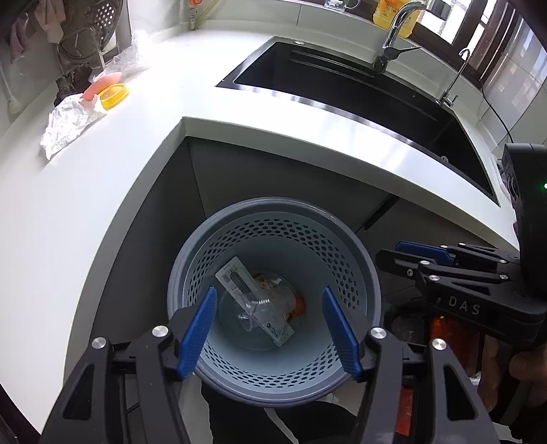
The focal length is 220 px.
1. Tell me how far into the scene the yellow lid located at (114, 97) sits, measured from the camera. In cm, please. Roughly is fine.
27 cm
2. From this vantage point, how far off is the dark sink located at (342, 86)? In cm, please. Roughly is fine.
58 cm
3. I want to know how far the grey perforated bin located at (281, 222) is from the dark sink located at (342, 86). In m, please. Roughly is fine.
0.55 m
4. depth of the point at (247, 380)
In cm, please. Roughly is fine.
23 cm
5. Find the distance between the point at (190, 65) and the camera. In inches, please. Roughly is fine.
14 in
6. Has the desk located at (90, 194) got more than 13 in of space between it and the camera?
no
